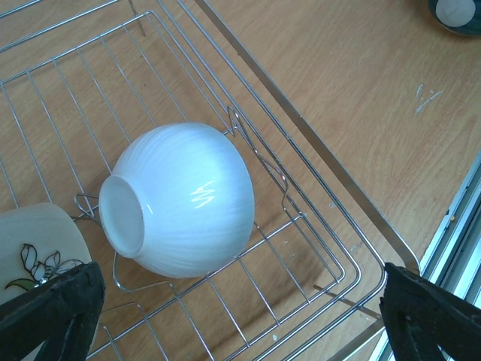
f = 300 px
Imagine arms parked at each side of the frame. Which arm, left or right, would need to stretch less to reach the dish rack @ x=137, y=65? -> Left
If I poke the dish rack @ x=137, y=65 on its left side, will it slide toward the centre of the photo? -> Yes
